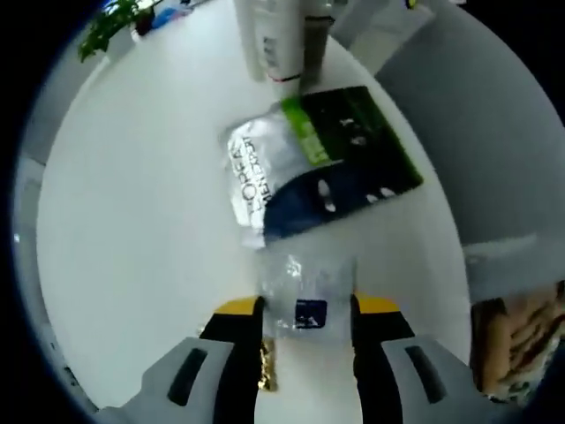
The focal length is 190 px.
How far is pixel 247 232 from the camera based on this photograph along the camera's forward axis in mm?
129

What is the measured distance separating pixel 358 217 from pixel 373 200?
19 mm

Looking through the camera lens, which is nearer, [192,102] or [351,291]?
[351,291]

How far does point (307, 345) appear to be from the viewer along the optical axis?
4.62 inches

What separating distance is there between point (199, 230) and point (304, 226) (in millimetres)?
80

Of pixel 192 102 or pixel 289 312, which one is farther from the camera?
pixel 192 102

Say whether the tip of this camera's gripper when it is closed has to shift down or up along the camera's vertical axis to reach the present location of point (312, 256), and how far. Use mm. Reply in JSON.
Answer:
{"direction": "up", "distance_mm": 23}

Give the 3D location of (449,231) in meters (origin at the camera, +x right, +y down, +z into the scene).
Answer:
(0.142, 0.014, 0.137)

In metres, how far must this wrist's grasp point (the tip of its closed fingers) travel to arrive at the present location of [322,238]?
0.041

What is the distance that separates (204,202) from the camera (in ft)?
0.435

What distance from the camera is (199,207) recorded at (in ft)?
0.433

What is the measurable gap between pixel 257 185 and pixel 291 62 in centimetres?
9.9

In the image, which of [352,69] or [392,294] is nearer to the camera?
[392,294]

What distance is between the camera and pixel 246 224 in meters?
0.130

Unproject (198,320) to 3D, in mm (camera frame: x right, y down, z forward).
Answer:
(-81, 81, 116)

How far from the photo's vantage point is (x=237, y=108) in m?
0.149

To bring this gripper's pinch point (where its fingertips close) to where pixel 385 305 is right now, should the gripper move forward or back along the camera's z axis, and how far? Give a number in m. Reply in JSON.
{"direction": "back", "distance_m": 0.042}

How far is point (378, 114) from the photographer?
153 mm

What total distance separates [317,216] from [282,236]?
0.028m

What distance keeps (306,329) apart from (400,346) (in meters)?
0.084

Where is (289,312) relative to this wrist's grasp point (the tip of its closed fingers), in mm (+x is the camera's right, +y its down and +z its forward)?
(-6, 18, -1)

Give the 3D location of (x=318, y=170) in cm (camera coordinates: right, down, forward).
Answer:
(1.3, -3.5, 13.7)

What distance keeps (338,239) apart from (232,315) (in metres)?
0.087

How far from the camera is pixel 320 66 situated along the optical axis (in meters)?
0.138

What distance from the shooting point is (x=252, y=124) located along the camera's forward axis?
0.144 meters
